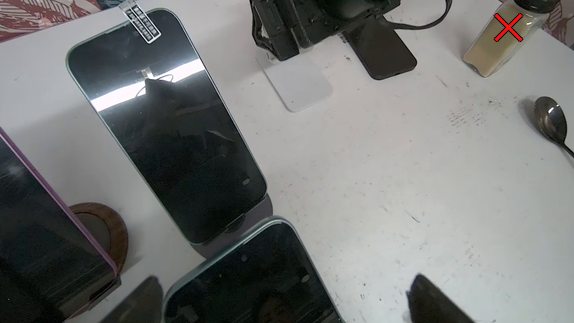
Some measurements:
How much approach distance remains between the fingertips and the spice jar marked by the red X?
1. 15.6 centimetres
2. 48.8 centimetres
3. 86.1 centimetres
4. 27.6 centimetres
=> 4.
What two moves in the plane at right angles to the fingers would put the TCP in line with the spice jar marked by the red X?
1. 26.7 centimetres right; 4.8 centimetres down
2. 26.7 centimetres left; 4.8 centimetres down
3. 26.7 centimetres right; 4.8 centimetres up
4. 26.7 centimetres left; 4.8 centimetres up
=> 3.
